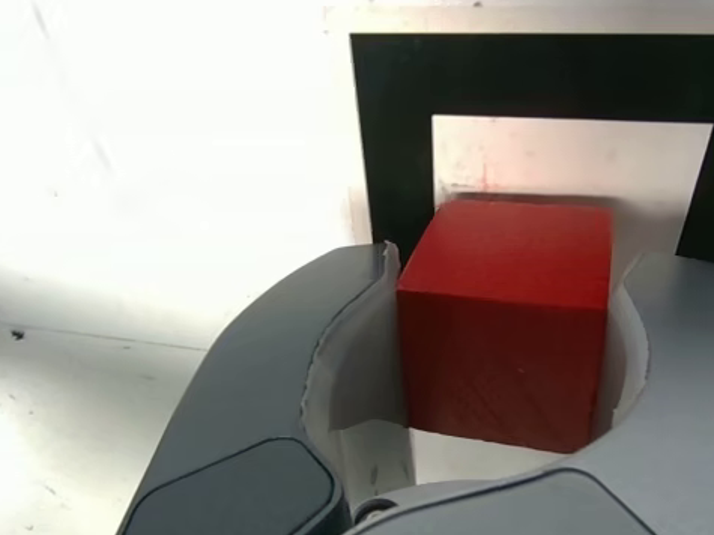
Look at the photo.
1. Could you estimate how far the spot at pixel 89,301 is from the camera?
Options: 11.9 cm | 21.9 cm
21.9 cm
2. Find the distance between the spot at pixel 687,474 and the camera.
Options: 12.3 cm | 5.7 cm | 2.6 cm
5.7 cm
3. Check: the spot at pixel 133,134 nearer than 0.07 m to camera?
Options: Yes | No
No
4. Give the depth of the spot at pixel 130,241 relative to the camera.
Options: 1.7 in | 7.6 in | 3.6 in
7.6 in
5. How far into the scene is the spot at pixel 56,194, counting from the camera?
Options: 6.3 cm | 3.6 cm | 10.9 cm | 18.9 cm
18.9 cm
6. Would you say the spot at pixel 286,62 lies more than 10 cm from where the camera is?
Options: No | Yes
Yes
